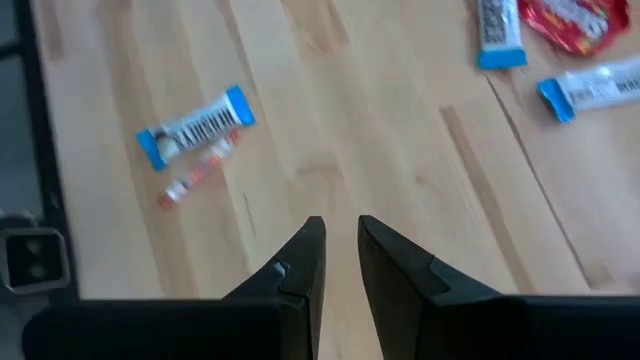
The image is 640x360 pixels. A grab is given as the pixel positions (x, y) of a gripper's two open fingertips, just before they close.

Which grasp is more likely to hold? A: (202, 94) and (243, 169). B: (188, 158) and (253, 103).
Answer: A

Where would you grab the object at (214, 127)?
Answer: [[192, 94], [227, 190]]

